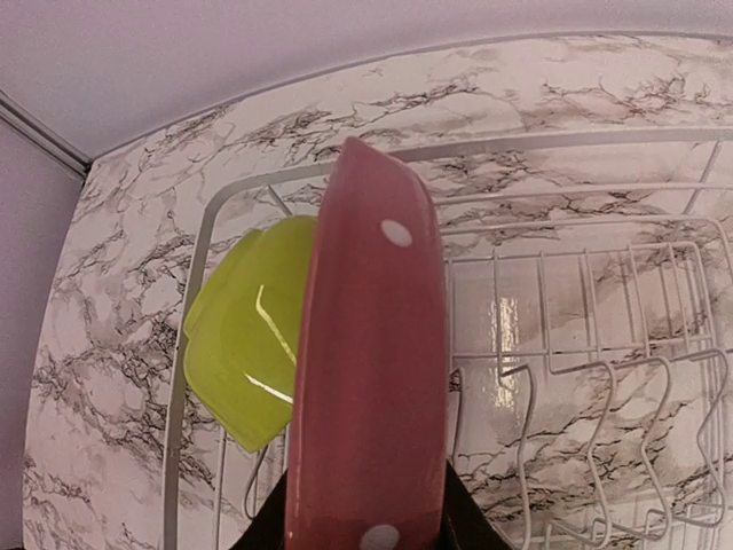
the spot at pixel (538,463) range from camera - 20.2 cm
the spot at pixel (417,342) depth value - 7.0 cm
the spot at pixel (36,109) behind the spot at pixel (168,456) (depth) - 29.0 cm
sensor-to-spot at pixel (157,337) distance - 34.0 cm
the spot at pixel (203,69) depth from viewpoint - 41.7 cm
the spot at pixel (674,264) distance from lens - 20.8 cm
point-to-point distance the spot at pixel (157,337)–the spot at pixel (203,69) - 32.0 cm
